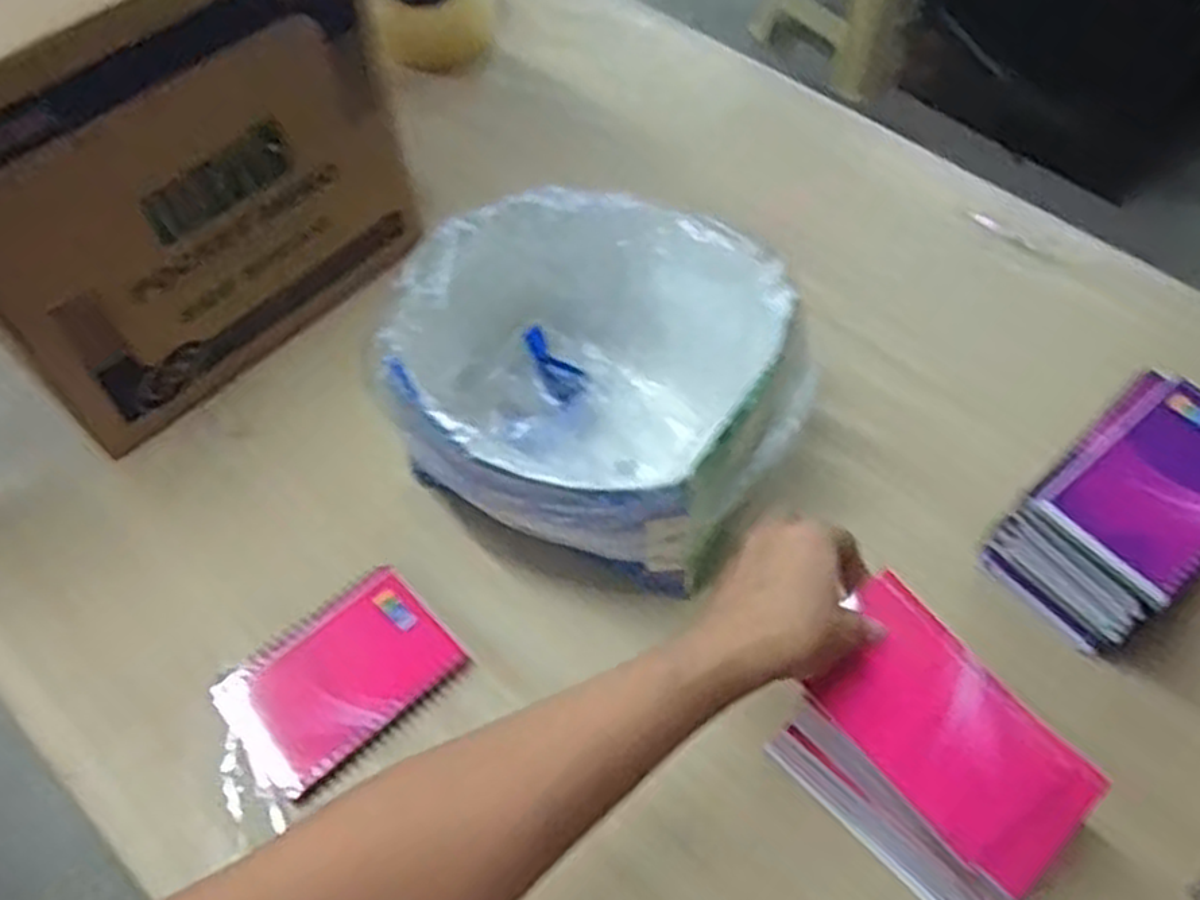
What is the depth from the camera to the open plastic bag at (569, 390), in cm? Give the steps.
Edges: (396, 280), (789, 445)
Real size across the line of sight: about 28.0 cm
Size in pixels = sqrt((789 - 396)^2 + (445 - 280)^2) = 426 px
Focal length: about 960 px
Depth = focal length * real size / size in pixels = 960 * 28.0 / 426 = 63.1 cm
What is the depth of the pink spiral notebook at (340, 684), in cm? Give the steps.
Edges: (244, 753), (424, 604)
Real size across the line of sight: about 14.4 cm
Size in pixels = sqrt((424 - 244)^2 + (753 - 604)^2) = 234 px
Depth = focal length * real size / size in pixels = 960 * 14.4 / 234 = 59.1 cm
